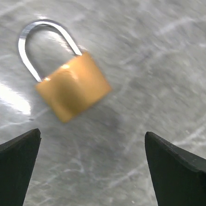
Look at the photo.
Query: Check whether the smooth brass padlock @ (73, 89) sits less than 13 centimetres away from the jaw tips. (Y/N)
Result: Y
